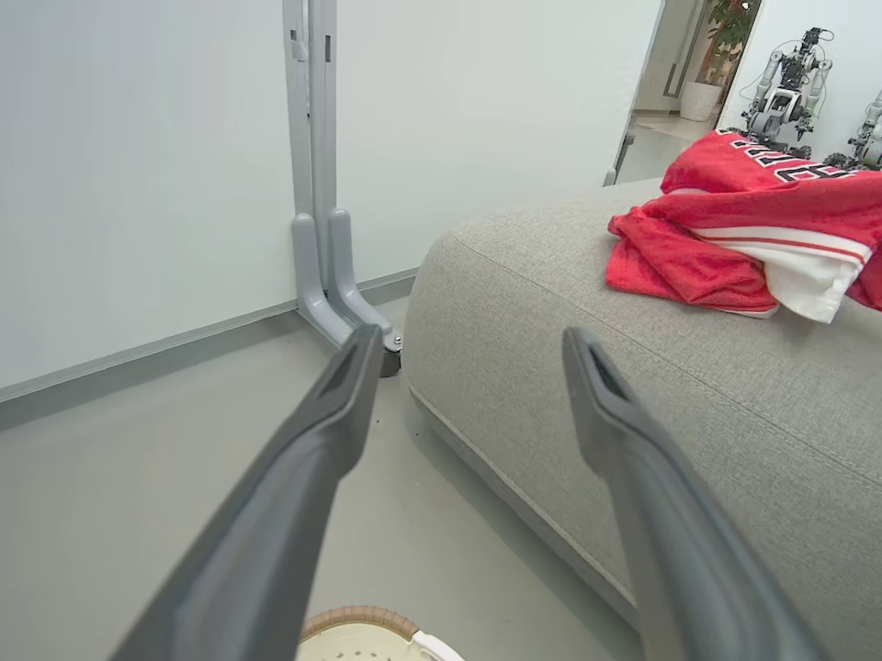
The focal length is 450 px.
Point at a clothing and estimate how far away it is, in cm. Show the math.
Location: (771, 230)
Endpoints: (822, 321), (840, 169)
Size in pixels = sqrt((840 - 822)**2 + (321 - 169)**2) = 153 px
Physical size ~ 11.3 cm
Distance from the camera = focal length * physical size / size in pixels = 450 * 11.3 / 153 = 33.2 cm
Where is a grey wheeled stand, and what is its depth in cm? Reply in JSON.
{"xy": [333, 306], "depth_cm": 83.0}
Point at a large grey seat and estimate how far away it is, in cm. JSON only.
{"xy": [828, 423], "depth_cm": 30.1}
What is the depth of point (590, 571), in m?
0.439
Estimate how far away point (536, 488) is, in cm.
45.7
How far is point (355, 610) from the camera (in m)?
0.332
